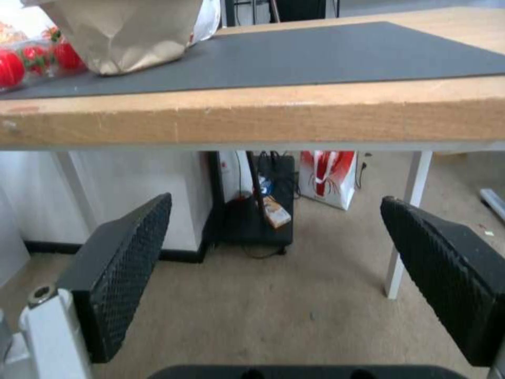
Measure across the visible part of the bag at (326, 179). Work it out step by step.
Actual size ≈ 29.4 cm
Edge pixels: (298, 178), (354, 181)
Size in the image = √((354 − 298)² + (181 − 178)²) = 56 px
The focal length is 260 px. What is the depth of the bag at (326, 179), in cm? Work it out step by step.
Distance from the camera = focal length × actual size / size in the image = 260 × 29.4 / 56 = 136.5 cm
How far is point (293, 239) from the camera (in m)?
1.213
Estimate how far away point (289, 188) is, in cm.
138.9
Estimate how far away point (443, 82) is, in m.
0.167
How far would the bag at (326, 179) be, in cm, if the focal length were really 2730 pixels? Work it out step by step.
Distance from the camera = focal length × actual size / size in the image = 2730 × 29.4 / 56 = 1433.2 cm
